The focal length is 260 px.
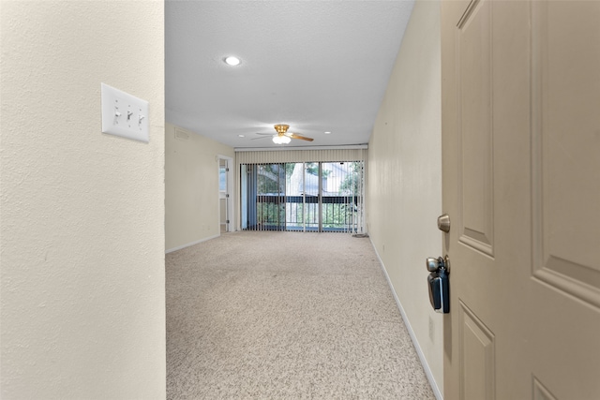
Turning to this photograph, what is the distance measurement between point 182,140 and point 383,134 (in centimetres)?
387

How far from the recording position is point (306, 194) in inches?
293

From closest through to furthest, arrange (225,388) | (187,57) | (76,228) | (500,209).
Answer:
1. (500,209)
2. (76,228)
3. (225,388)
4. (187,57)

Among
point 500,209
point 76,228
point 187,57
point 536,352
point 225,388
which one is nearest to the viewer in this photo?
point 536,352

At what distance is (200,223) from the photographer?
5770mm

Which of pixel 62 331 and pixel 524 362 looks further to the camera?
pixel 62 331

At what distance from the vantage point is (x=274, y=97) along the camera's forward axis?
3.48 metres

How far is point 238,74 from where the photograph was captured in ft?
9.18

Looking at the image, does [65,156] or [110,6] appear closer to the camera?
[65,156]

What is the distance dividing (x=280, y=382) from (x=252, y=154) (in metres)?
6.52

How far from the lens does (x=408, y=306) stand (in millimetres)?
1998

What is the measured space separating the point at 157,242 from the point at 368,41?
223 cm

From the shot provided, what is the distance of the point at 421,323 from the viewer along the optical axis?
64.6 inches

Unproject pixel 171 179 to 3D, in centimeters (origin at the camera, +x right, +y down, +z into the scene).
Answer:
(-239, -38, 479)

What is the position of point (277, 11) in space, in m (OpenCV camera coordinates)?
(-0.16, -1.32, 1.81)

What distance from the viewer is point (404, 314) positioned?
2.13 m

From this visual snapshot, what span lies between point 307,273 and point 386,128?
7.00ft

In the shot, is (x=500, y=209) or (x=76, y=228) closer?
(x=500, y=209)

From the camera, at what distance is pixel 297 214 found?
757 cm

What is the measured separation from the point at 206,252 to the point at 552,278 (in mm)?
4965

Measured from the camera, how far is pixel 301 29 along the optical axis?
2010mm

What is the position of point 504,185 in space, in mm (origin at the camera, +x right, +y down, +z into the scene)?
(388, -27, 489)

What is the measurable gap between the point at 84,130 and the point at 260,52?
208 cm
